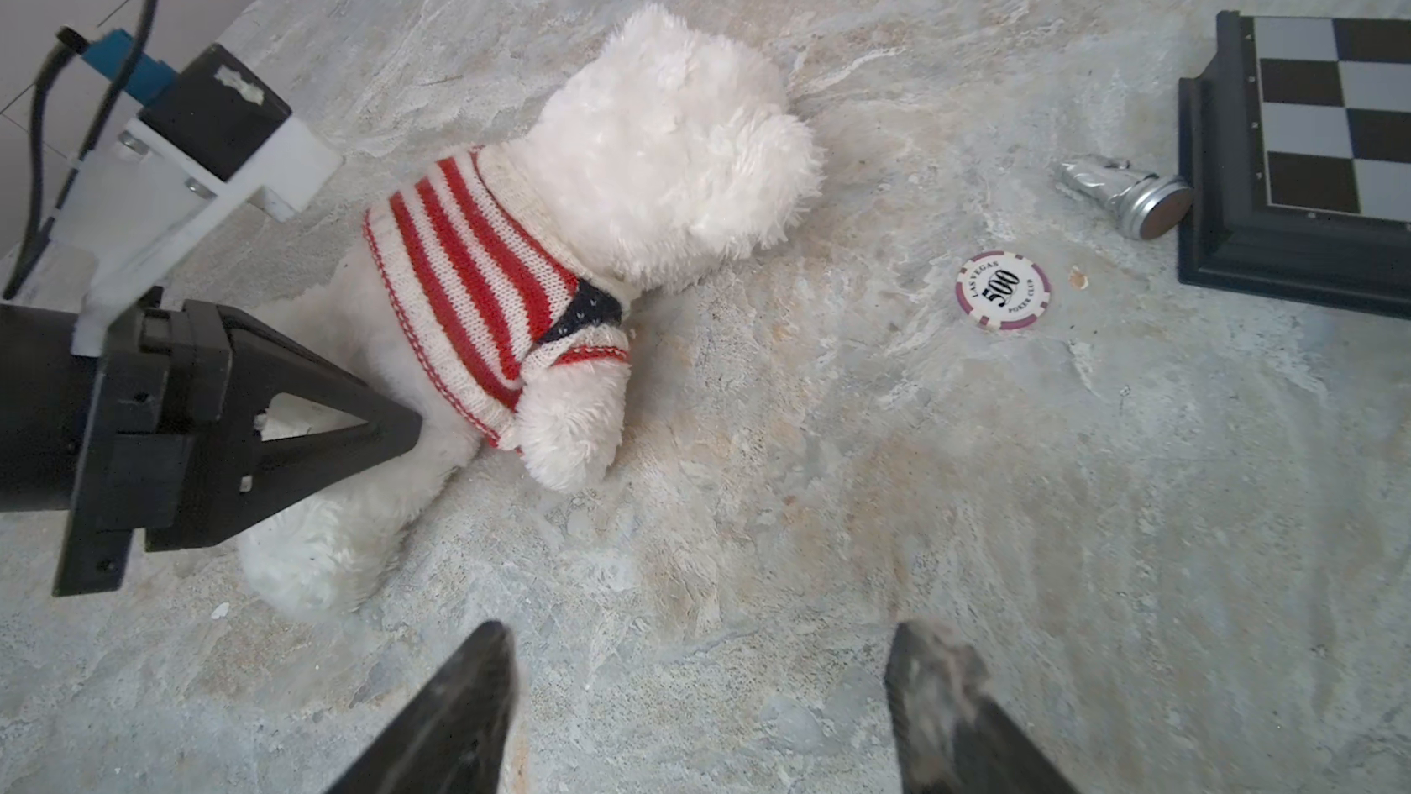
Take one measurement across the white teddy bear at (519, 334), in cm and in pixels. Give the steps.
Physical size ≈ 14.3 cm
Edges: (411, 186), (611, 459)
Apparent size = √((611 - 411)² + (459 - 186)²) = 338 px
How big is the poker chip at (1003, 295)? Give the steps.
Physical size ≈ 3.8 cm
Edges: (1003, 251), (1003, 329)
Apparent size = 329 - 251 = 78 px
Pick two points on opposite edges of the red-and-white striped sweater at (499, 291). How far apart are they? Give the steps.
Physical size ≈ 9.9 cm
Edges: (417, 181), (554, 364)
Apparent size = √((554 - 417)² + (364 - 181)²) = 229 px
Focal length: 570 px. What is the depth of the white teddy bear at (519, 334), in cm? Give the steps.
Depth = focal length · physical size / apparent size = 570 · 14.3 / 338 = 24.1 cm
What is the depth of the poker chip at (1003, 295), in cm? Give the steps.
Depth = focal length · physical size / apparent size = 570 · 3.8 / 78 = 27.8 cm
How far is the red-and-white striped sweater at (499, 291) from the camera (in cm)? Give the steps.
Depth = focal length · physical size / apparent size = 570 · 9.9 / 229 = 24.6 cm
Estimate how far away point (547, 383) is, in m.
0.236
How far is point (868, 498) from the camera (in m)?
0.242
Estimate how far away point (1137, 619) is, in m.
0.205
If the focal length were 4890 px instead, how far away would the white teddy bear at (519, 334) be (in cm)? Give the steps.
Depth = focal length · physical size / apparent size = 4890 · 14.3 / 338 = 206.9 cm
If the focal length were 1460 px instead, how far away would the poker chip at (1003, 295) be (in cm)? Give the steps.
Depth = focal length · physical size / apparent size = 1460 · 3.8 / 78 = 71.1 cm
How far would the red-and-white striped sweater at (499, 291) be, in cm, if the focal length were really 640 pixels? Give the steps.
Depth = focal length · physical size / apparent size = 640 · 9.9 / 229 = 27.7 cm
